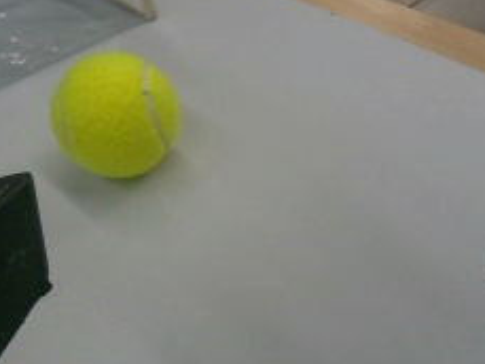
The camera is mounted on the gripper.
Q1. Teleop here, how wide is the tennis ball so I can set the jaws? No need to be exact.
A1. 6cm

